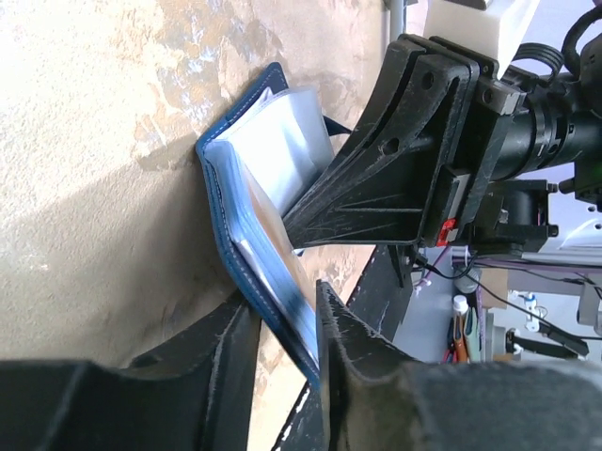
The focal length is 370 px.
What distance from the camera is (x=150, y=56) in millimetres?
138

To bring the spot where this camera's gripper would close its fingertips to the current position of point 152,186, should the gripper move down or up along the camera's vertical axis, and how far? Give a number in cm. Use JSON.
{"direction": "up", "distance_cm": 4.1}

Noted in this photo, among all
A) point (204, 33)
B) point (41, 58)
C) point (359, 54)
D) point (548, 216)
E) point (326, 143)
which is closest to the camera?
point (41, 58)

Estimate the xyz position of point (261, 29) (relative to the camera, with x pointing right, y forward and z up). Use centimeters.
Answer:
(-2.5, 19.8, 10.8)

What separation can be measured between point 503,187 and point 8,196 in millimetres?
429

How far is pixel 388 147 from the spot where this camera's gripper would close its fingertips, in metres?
0.088

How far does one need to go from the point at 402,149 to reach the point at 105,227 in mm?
130

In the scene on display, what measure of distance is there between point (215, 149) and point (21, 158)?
0.064m

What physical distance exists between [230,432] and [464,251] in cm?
77.4

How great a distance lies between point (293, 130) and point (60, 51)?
4.80 inches

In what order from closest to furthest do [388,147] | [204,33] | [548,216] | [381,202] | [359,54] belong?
[204,33], [388,147], [381,202], [359,54], [548,216]

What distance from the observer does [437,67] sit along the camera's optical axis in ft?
0.517

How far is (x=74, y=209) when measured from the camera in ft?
0.380

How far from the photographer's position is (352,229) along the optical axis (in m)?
0.211

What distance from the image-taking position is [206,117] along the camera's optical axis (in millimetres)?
164

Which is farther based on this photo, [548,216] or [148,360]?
[548,216]

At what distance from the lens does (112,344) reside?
0.128 m

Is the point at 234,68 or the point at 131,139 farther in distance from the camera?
the point at 234,68

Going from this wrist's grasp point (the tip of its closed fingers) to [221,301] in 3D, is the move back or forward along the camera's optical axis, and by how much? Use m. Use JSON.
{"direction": "forward", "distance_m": 0.028}

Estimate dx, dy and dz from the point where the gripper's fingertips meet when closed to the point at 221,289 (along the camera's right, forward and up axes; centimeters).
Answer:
(-3.3, 2.8, -0.5)

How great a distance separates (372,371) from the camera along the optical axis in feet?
0.213

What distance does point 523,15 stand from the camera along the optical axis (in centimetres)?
15.9

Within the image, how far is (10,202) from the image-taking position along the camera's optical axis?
101 mm

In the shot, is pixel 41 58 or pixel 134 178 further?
pixel 134 178

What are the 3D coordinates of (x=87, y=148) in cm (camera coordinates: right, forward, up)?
(-7.2, 11.9, 2.6)

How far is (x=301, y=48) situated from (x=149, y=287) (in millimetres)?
178

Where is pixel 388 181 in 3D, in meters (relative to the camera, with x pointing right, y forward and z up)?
(0.044, 0.196, 0.025)
